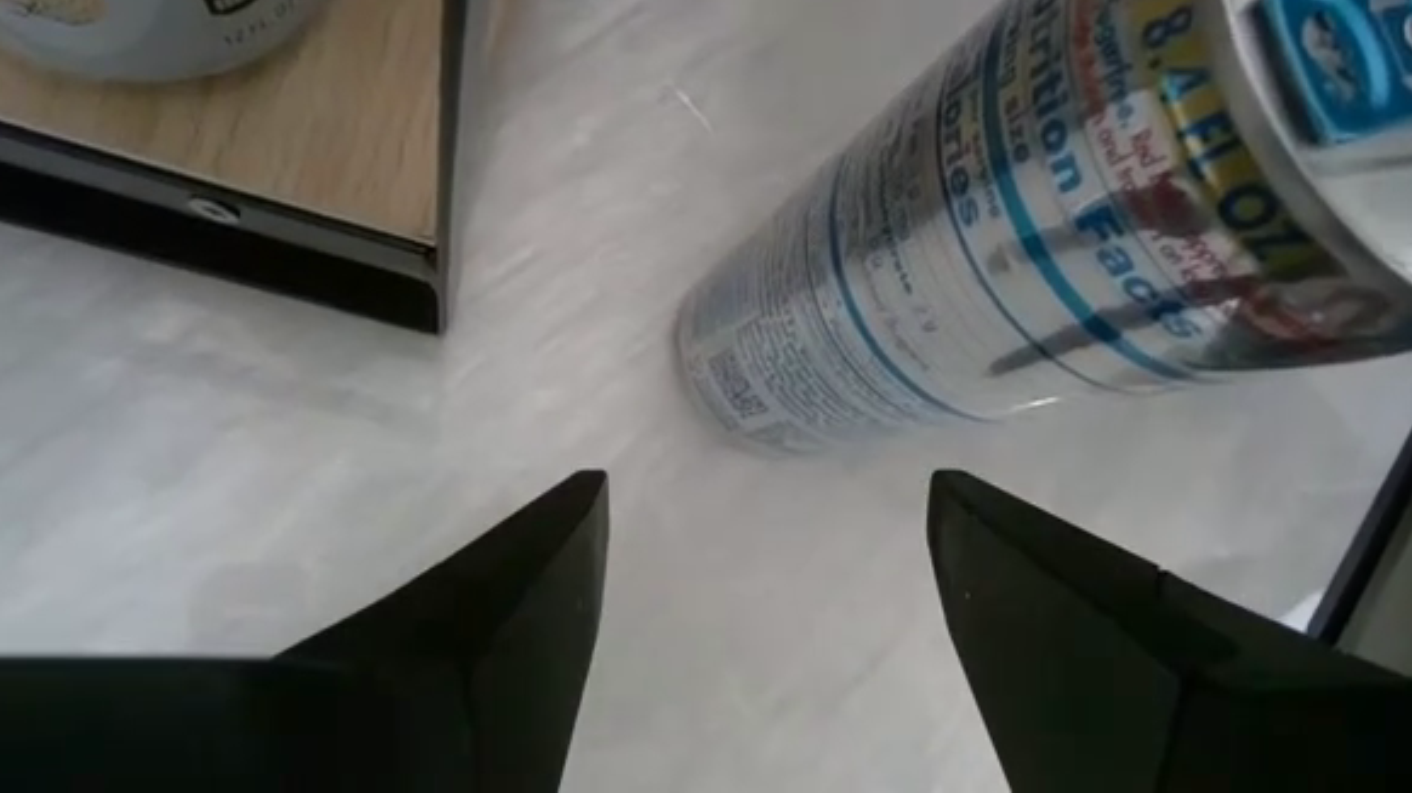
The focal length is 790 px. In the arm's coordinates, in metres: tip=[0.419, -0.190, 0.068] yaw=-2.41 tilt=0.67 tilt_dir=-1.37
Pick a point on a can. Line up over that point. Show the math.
Can: pixel (1136, 212)
Where the gripper would land: (625, 516)
Gap right in the image ≈ 0.014 m
Gap up in the image ≈ 0.024 m
Image right, in the arm's axes = (cos(yaw), sin(yaw)) = (cos(-2.41), sin(-2.41)) = (-0.744, -0.668)
Image up, in the arm's axes = (-sin(yaw), cos(yaw)) = (0.668, -0.744)
Move = gap right × image right + gap up × image up = 0.014 × (-0.744, -0.668) + 0.024 × (0.668, -0.744) = (0.006, -0.027) m
New position = tip + move = (0.419, -0.190) + (0.006, -0.027) = (0.425, -0.217) m
Length of the move = √(0.006² + (-0.027)²) = 0.028 m
Lined up to begin with (within 0.02 m)? 0.028 ≥ 0.02, so no
